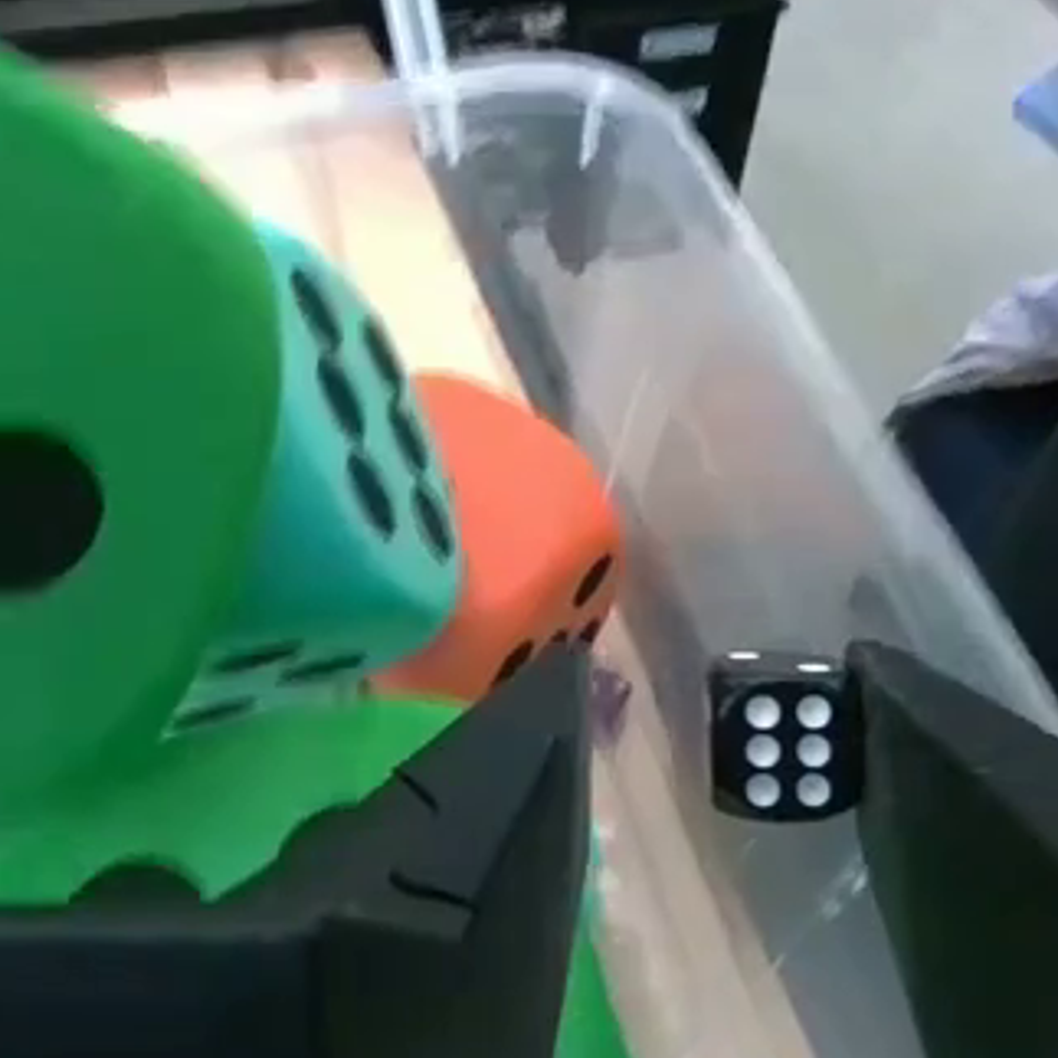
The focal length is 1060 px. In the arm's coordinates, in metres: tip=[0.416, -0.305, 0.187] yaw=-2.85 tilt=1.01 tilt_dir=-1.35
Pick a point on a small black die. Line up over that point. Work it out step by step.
Small black die: pixel (791, 735)
Spot straight below the gripper: (726, 679)
Offset right in the picture ≈ 0.005 m
Offset up in the picture ≈ -0.009 m
Picture right, in the arm's axes = (cos(yaw), sin(yaw)) = (cos(-2.85), sin(-2.85)) = (-0.958, -0.287)
Picture up, in the arm's axes = (-sin(yaw), cos(yaw)) = (0.287, -0.958)
Move = offset right × picture right + offset up × picture up = 0.005 × (-0.958, -0.287) + (-0.009) × (0.287, -0.958) = (-0.007, 0.007) m
New position = tip + move = (0.416, -0.305) + (-0.007, 0.007) = (0.409, -0.298) m
Distance to move = √((-0.007)² + 0.007²) = 0.010 m
Lined up before moving (within 0.02 m)? 0.010 < 0.02, so yes
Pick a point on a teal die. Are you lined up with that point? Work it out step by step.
Teal die: pixel (345, 601)
Spot straight below the gripper: (726, 679)
Offset right in the picture ≈ -0.051 m
Offset up in the picture ≈ 0.040 m
Picture right, in the arm's axes = (cos(yaw), sin(yaw)) = (cos(-2.85), sin(-2.85)) = (-0.958, -0.287)
Picture up, in the arm's axes = (-sin(yaw), cos(yaw)) = (0.287, -0.958)
Move = offset right × picture right + offset up × picture up = -0.051 × (-0.958, -0.287) + 0.040 × (0.287, -0.958) = (0.060, -0.024) m
New position = tip + move = (0.416, -0.305) + (0.060, -0.024) = (0.476, -0.329) m
Distance to move = √(0.060² + (-0.024)²) = 0.065 m
Lined up (within 0.02 m)? 0.065 ≥ 0.02, so no
